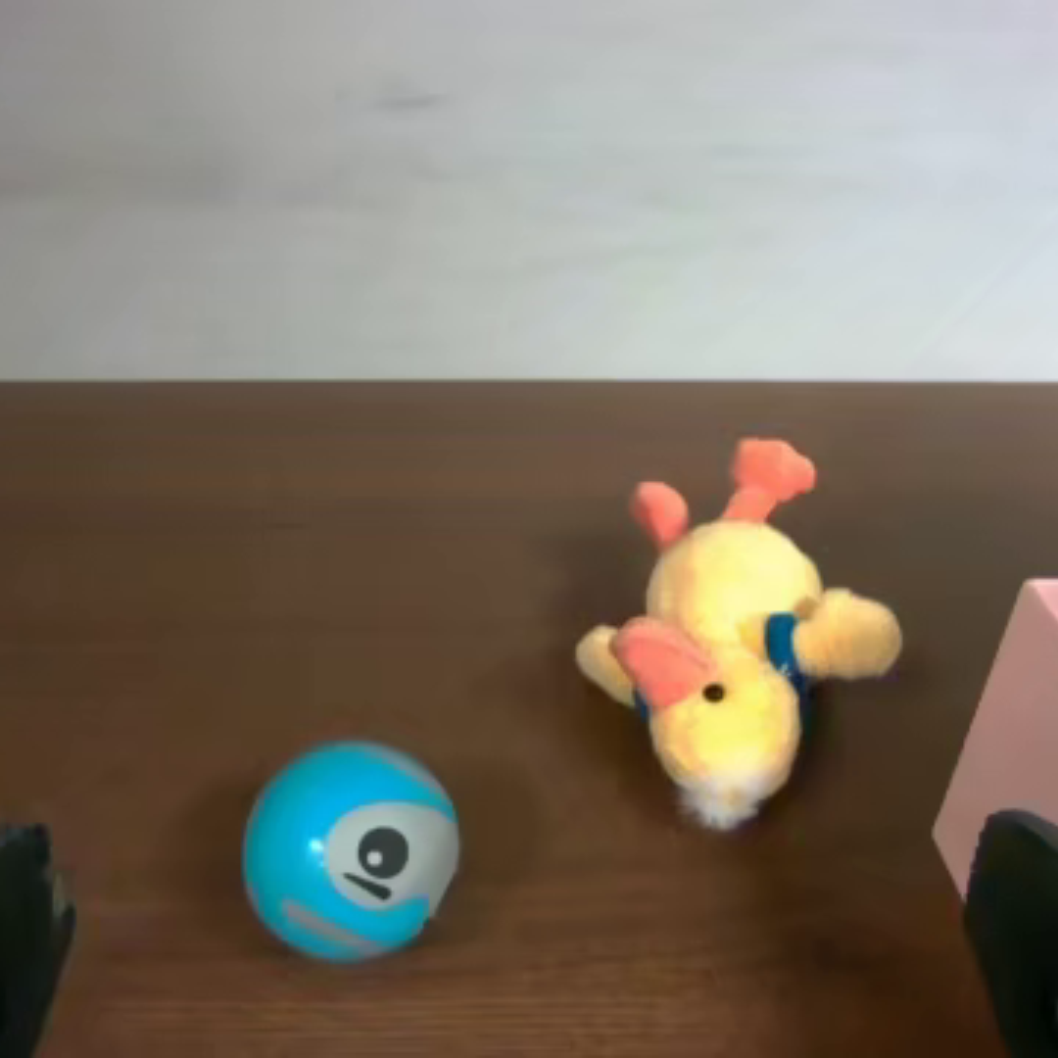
- To crop the blue ball out of this picture while leaving the yellow plush duck in, which edge, left or right, should the crop come from?
= left
- Which direction, right or left as seen by the camera, moves the blue ball horizontally farther from the yellow plush duck?
= left
